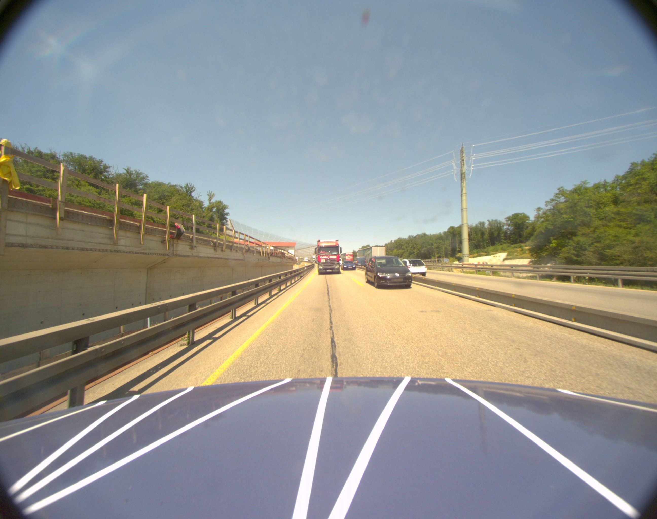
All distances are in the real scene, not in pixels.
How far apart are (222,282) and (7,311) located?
12545mm

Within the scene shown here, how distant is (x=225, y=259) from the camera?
16578 millimetres

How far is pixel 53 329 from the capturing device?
6.99m

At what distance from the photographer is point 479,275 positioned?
20083mm

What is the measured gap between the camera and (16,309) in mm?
6158

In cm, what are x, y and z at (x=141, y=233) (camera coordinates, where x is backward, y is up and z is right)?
(-875, 109, -714)

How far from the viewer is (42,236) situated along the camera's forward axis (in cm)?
588

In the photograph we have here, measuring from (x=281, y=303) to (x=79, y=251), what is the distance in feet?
20.6

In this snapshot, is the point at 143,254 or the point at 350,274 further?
the point at 350,274

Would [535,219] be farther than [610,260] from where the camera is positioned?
Yes

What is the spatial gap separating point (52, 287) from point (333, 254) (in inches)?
818

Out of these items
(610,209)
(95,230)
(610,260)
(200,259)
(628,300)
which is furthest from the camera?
(610,209)

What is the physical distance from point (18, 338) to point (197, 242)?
752 centimetres

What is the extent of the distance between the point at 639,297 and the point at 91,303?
63.9 ft

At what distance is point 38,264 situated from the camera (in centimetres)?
614

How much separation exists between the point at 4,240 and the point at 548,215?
8874 centimetres

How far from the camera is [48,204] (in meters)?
5.86

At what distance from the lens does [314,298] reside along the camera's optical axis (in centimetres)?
1010

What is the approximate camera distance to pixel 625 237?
36790 millimetres

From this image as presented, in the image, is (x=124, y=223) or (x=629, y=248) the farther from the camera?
(x=629, y=248)

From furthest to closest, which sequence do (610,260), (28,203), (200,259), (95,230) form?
(610,260) → (200,259) → (95,230) → (28,203)

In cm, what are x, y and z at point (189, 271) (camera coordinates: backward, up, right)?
(-1394, -58, -845)

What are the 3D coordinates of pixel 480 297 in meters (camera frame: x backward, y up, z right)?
(-7.49, -1.16, 4.91)
